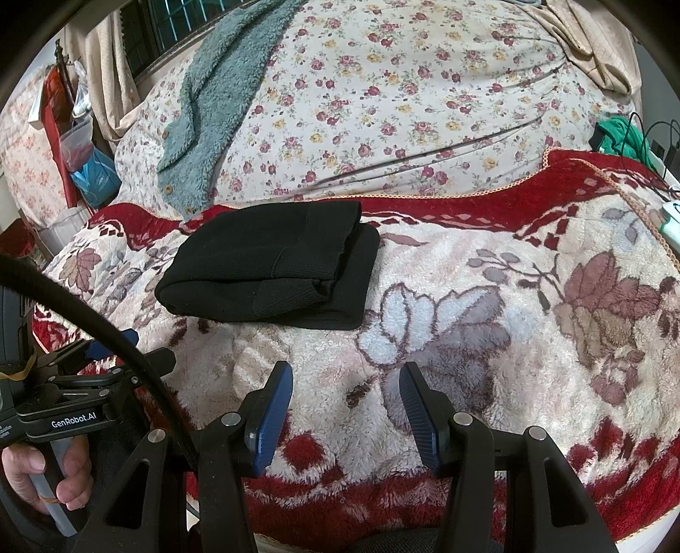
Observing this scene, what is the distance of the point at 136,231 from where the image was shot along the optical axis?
1.833 feet

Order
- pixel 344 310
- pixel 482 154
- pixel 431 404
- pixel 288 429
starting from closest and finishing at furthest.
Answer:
pixel 431 404, pixel 288 429, pixel 344 310, pixel 482 154

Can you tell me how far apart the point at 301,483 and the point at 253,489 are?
0.04 metres

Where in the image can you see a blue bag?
(94,175)

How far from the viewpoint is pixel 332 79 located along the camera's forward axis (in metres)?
0.39

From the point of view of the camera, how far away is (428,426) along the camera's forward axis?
7.3 cm

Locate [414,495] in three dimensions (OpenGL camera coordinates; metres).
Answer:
(0.046, -0.122, -0.129)

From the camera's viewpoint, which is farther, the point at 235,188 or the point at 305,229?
the point at 235,188

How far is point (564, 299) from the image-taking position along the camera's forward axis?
21.2 cm

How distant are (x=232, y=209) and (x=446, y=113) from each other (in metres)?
0.49

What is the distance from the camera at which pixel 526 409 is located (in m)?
0.14

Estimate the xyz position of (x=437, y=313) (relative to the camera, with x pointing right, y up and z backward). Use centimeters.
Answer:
(8.2, -1.0, -21.5)

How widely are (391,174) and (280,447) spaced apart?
0.44 meters

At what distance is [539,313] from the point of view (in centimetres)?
20.1

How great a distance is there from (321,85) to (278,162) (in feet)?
0.64

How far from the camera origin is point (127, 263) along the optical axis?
0.47 metres

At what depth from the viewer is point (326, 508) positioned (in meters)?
0.14

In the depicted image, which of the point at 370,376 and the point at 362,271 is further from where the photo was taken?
the point at 362,271
